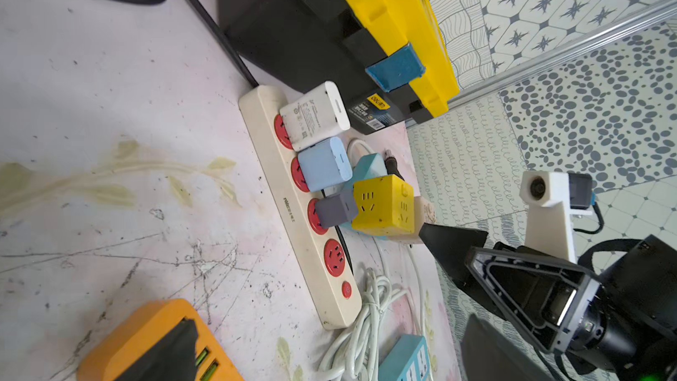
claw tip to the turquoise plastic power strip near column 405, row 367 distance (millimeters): 323
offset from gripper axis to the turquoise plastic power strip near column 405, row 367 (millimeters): right 93 / down 269
